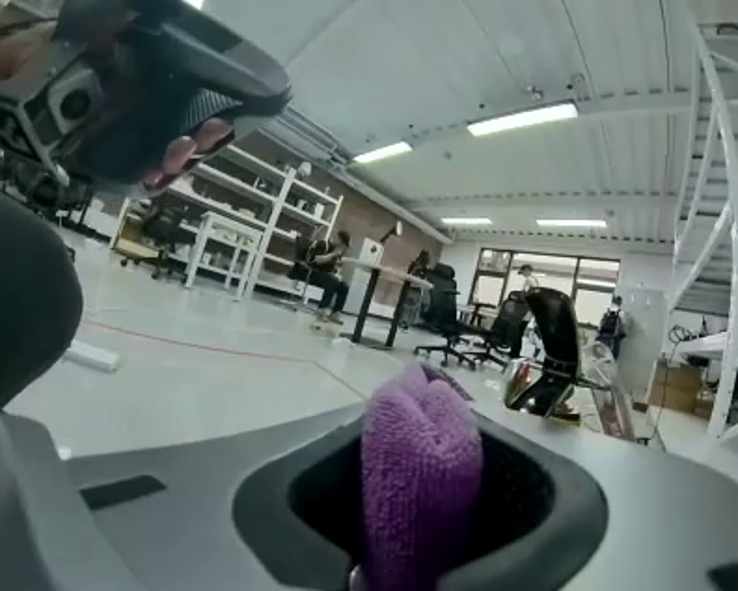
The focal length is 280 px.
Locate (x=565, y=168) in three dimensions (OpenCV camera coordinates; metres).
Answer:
(2.642, -1.725, 2.987)

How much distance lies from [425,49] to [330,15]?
3.262 ft

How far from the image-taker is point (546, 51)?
5.084 ft

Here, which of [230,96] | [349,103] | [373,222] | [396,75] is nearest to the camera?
[230,96]

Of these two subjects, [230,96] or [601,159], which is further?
[601,159]

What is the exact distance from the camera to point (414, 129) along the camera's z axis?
353.6 centimetres

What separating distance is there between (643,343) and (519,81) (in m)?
4.650

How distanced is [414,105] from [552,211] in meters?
3.013

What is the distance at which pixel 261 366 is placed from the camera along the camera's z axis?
1325 millimetres

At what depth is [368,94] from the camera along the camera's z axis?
3.092m

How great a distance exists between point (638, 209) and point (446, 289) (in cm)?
341.9

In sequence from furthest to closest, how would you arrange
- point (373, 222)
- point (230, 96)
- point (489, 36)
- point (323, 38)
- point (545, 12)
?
point (373, 222) > point (323, 38) > point (489, 36) > point (545, 12) > point (230, 96)

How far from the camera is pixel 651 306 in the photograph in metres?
3.349

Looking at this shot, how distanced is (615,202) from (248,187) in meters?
5.468

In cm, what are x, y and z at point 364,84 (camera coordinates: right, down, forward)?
(-16.1, -255.5, 293.1)

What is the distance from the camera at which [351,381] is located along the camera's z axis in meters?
1.505

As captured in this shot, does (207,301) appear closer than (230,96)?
No

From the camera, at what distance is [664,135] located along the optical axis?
161.7 centimetres

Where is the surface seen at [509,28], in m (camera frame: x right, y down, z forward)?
(1.053, -2.202, 1.519)

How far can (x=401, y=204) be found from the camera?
6039mm

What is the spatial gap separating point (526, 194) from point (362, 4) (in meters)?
3.783

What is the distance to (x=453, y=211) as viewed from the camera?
5.352m

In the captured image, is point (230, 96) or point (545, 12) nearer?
point (230, 96)
